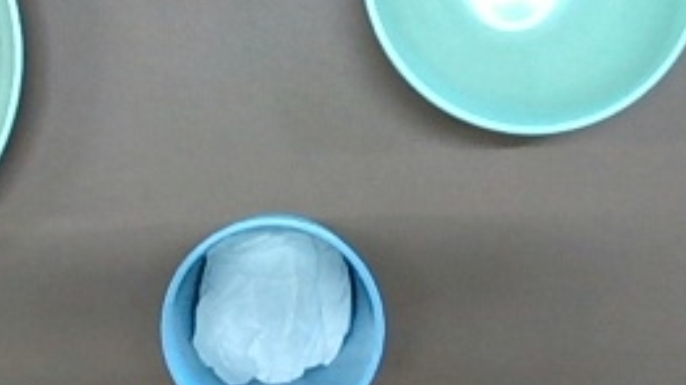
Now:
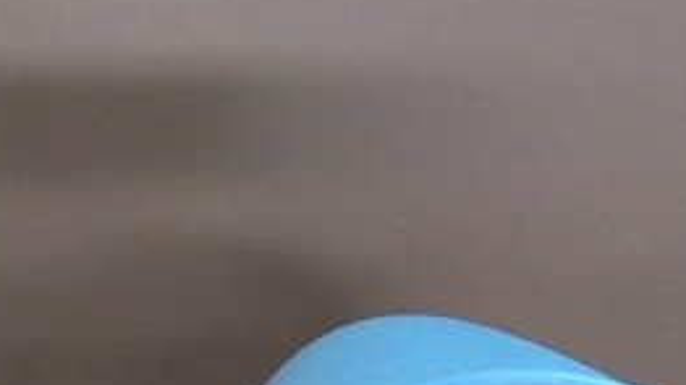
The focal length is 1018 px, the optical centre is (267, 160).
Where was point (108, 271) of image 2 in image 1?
[445, 345]
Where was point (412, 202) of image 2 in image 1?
[637, 300]
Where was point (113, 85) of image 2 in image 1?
[448, 230]
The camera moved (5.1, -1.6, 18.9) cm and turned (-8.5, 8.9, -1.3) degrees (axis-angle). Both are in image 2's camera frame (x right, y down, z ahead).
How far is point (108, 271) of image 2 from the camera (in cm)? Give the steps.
Same point in image 1: (445, 345)
Lens distortion: small
With the camera's turn undone = (445, 345) rotated by (8.5, -8.9, 1.3) degrees = (281, 192)
Shift in x = 281 − 108 = 173 px
Pixels from centre = 281 − 267 = 14 px
Depth = (focal length × move right − pixels from centre × move ahead) / shift = (1018 × 5.1 − 14 × 18.9) / 173 = (5191.8 − 264.6) / 173 = 4927.2 / 173 = 28.5 cm
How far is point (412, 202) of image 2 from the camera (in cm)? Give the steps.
Same point in image 1: (637, 300)
Lens distortion: small
With the camera's turn undone = (637, 300) rotated by (8.5, -8.9, 1.3) degrees = (462, 151)
Shift in y = 151 − 202 = -51 px
Pixels from centre = 151 − 160 = -9 px
Depth = (focal length × move down − pixels from centre × move ahead) / shift = (1018 × (-1.6) − (-9) × 18.9) / (-51) = (-1628.8 − (-170.1)) / (-51) = -1458.7 / (-51) = 28.6 cm
